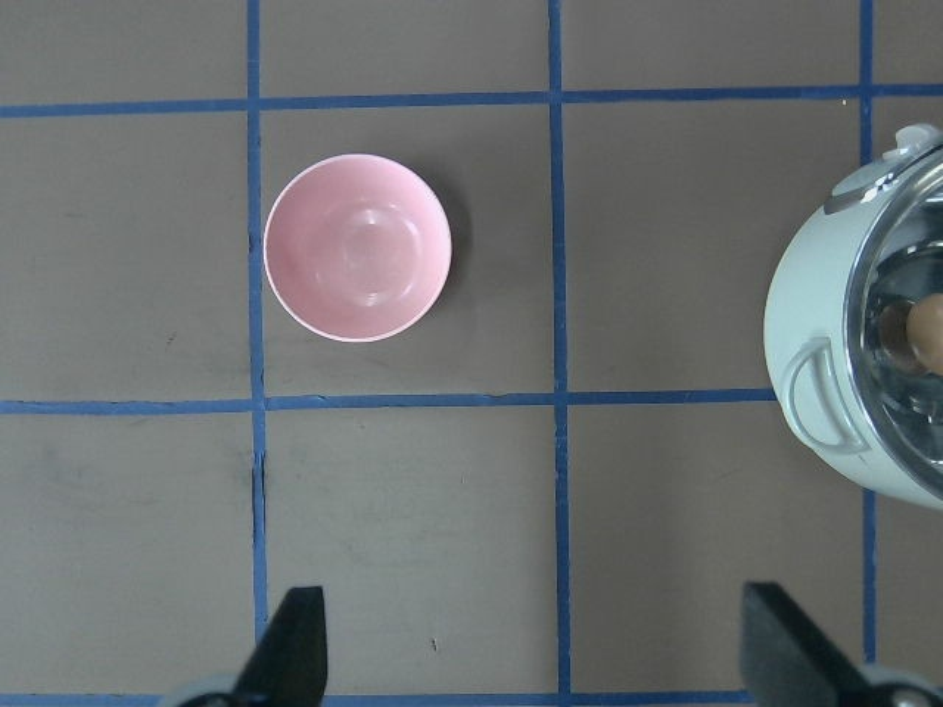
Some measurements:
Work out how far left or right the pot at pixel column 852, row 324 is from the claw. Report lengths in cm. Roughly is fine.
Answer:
right: 21cm
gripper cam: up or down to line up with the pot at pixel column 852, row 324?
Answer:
up
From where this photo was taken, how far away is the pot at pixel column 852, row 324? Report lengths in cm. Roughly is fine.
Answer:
~40cm
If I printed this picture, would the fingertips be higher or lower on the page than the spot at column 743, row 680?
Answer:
higher
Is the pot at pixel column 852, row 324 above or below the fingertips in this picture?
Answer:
above
